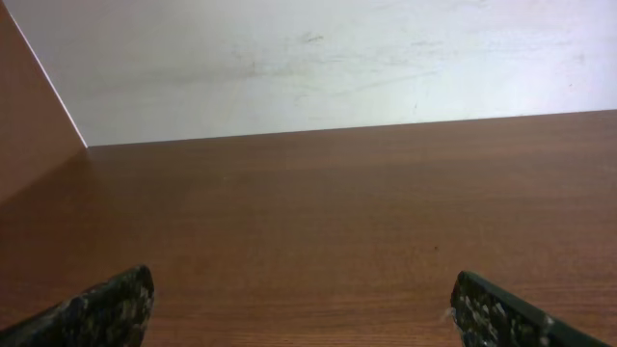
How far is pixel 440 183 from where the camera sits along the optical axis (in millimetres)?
423

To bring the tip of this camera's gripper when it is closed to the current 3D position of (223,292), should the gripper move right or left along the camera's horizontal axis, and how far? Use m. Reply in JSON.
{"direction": "left", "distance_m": 0.084}

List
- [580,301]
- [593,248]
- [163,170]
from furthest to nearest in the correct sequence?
[163,170]
[593,248]
[580,301]

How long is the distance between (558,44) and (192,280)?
65.5 cm

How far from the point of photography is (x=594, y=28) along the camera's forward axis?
499 mm

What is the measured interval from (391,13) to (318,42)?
0.129m

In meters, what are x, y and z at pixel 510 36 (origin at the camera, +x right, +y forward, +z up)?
(0.334, 0.513, 0.229)

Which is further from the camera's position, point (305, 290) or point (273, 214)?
point (273, 214)

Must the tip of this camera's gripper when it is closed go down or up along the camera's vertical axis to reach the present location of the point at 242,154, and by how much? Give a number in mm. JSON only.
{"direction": "up", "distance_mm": 69}

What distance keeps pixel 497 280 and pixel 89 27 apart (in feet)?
2.401

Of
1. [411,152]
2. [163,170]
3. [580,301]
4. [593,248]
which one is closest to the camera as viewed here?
[580,301]

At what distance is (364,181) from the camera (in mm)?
448

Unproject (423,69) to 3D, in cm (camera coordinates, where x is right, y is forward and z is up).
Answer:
(20.3, 55.4, 18.6)

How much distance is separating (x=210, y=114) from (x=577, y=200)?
0.600 metres

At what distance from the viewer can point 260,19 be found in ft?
1.746

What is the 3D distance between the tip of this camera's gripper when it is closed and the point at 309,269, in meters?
0.233

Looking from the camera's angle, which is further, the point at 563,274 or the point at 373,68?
the point at 373,68

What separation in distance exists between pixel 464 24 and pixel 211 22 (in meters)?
0.426

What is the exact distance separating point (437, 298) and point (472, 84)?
433 mm

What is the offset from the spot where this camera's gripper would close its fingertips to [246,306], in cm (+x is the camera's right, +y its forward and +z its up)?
(-5.7, 19.4, -8.9)

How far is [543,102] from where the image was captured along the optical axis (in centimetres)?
56.6

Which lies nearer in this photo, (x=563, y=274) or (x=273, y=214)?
(x=563, y=274)

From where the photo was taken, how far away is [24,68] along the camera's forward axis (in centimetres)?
56.0

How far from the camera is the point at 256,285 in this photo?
1.016 feet

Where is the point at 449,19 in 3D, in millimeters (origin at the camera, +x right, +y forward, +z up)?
(230, 509, 253)

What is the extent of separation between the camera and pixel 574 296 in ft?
0.859

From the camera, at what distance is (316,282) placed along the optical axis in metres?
0.304
